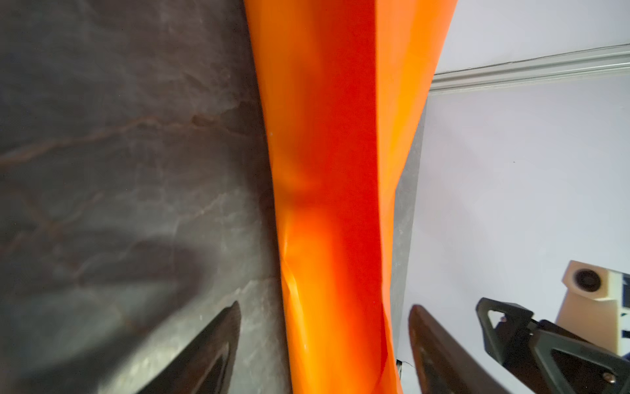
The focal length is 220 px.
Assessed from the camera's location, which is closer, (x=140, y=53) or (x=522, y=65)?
(x=140, y=53)

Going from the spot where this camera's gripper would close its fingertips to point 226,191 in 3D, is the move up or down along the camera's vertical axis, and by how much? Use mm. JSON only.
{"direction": "up", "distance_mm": 52}

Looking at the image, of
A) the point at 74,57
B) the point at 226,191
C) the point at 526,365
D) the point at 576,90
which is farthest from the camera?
the point at 576,90

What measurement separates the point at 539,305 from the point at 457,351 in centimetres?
60.7

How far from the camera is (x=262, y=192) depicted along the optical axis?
0.126 meters

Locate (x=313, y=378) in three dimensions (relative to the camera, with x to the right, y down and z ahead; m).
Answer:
(-0.003, 0.104, 0.134)

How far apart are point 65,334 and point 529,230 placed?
26.10 inches

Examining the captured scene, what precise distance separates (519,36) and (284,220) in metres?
0.550

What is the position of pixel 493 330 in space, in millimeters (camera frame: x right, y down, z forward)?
(187, 137, 237)

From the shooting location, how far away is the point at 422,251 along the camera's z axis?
1.887ft

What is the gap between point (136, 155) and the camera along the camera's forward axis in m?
0.077

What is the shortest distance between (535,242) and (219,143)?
631 millimetres

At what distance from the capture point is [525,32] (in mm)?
390

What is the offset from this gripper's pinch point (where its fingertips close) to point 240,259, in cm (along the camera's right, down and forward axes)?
(-4.1, -1.8, 2.4)

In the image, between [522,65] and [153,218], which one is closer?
[153,218]

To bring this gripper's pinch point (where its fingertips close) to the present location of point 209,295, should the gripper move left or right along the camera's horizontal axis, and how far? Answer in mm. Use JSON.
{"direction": "left", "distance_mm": 51}

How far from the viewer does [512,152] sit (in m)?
0.479

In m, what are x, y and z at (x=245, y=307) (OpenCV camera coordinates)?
(-0.041, 0.060, 0.124)

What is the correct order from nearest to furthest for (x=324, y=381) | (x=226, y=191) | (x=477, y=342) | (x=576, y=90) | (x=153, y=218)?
(x=153, y=218)
(x=226, y=191)
(x=324, y=381)
(x=576, y=90)
(x=477, y=342)

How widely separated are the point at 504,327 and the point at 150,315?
1.110 ft

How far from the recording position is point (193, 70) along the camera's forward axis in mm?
89

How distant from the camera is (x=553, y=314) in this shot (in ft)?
1.504

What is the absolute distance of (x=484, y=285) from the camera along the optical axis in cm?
51.4

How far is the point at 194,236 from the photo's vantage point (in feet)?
0.317

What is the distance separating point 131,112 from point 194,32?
39mm

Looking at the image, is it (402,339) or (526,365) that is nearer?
(526,365)

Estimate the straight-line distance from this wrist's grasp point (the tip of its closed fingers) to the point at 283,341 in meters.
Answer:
0.080
